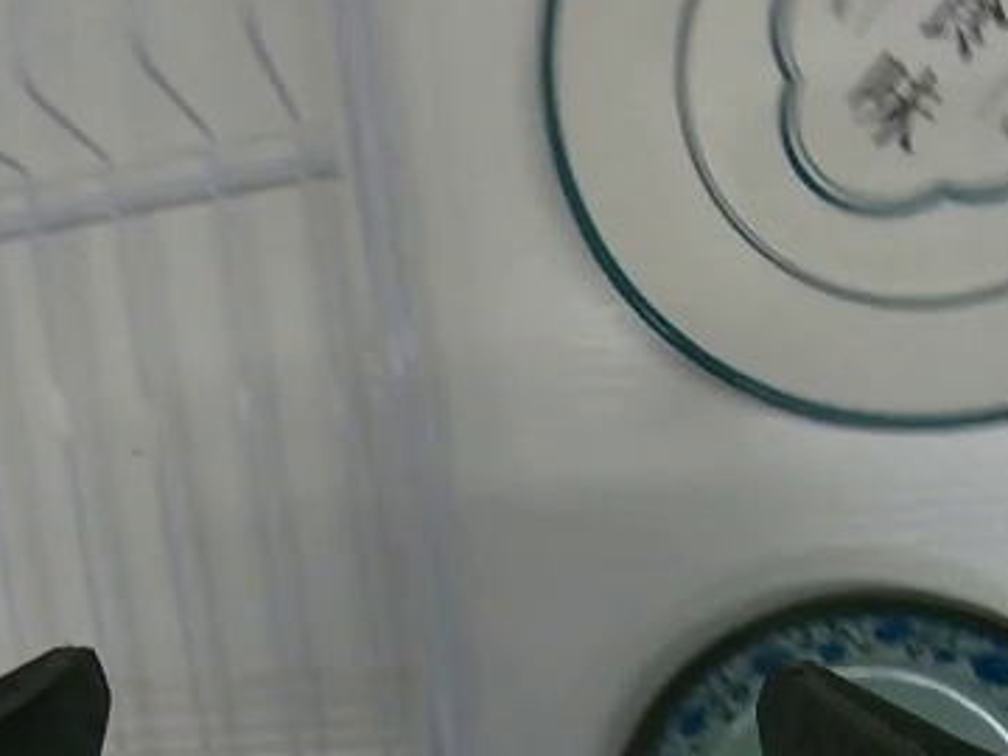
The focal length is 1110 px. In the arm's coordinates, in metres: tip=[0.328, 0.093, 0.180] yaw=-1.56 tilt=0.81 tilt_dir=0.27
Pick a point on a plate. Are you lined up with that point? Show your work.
Plate: pixel (936, 124)
Going straight down, the gripper lands at: (591, 542)
Error right in the picture ≈ 0.095 m
Error up in the picture ≈ 0.117 m
Picture right, in the arm's axes = (cos(yaw), sin(yaw)) = (cos(-1.56), sin(-1.56)) = (0.011, -1.000)
Picture up, in the arm's axes = (-sin(yaw), cos(yaw)) = (1.000, 0.011)
Move = error right × picture right + error up × picture up = 0.095 × (0.011, -1.000) + 0.117 × (1.000, 0.011) = (0.118, -0.094) m
Target = tip + move = (0.328, 0.093) + (0.118, -0.094) = (0.446, -0.001) m
Distance to move = √(0.118² + (-0.094)²) = 0.151 m
Lined up (within 0.02 m)? 0.151 ≥ 0.02, so no
